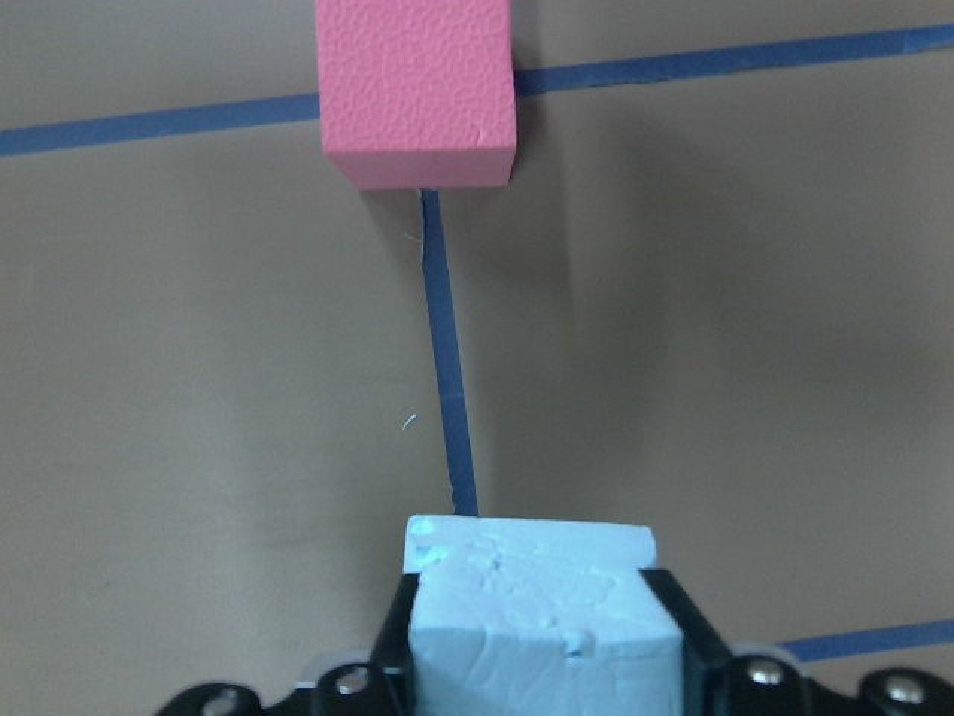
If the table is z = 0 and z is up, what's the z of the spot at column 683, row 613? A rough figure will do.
158 millimeters
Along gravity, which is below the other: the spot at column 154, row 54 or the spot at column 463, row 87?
The spot at column 154, row 54
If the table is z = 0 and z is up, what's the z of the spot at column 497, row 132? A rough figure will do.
42 millimeters
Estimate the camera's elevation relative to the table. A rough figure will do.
282 millimeters
